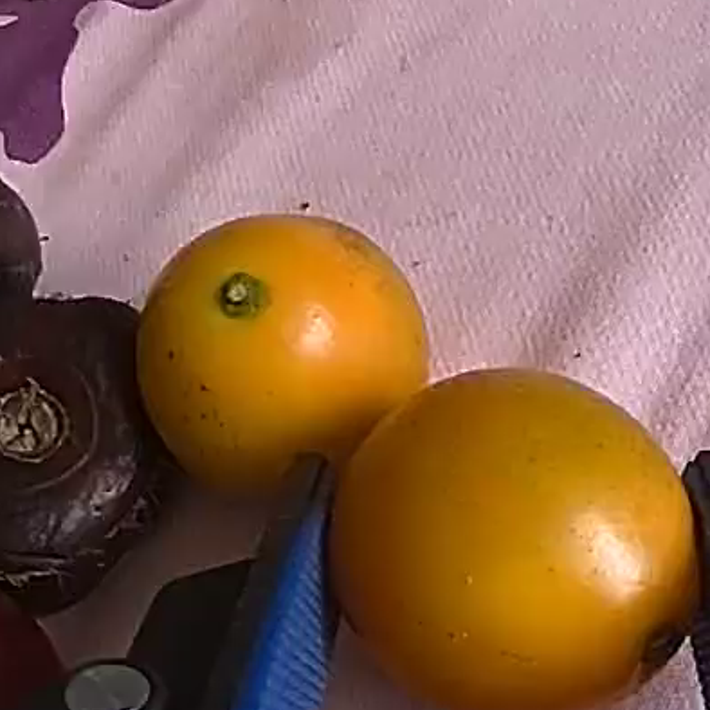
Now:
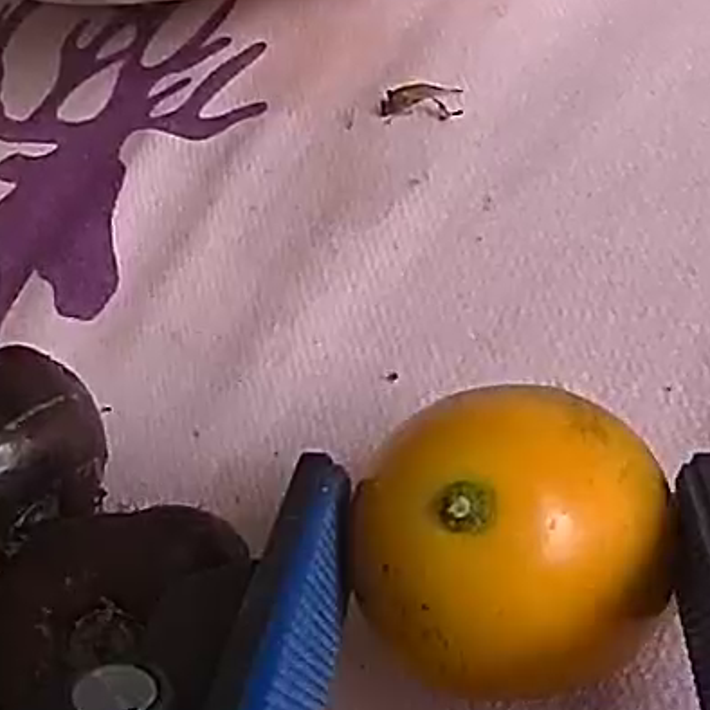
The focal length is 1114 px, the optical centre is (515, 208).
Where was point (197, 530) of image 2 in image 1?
[119, 325]
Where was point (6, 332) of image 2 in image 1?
out of view
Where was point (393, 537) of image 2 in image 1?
moved
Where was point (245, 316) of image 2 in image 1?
[178, 157]
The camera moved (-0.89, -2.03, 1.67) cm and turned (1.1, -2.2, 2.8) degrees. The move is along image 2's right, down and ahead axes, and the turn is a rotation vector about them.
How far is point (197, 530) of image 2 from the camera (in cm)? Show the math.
Same point in image 1: (119, 325)
Lens distortion: too large to triangulate
Estimated depth: about 13.1 cm
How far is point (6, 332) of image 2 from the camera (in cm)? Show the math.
Same point in image 1: out of view, so can't triangulate
Estimated depth: about 19.3 cm
